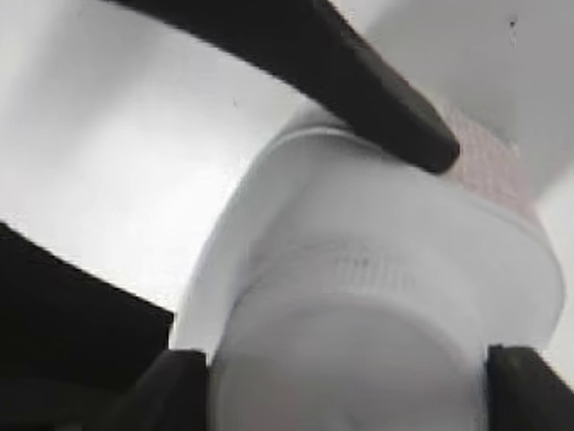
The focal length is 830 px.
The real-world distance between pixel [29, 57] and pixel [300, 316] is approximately 16 cm.
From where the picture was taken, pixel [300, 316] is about 11 cm away.
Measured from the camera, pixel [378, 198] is 13 cm away.
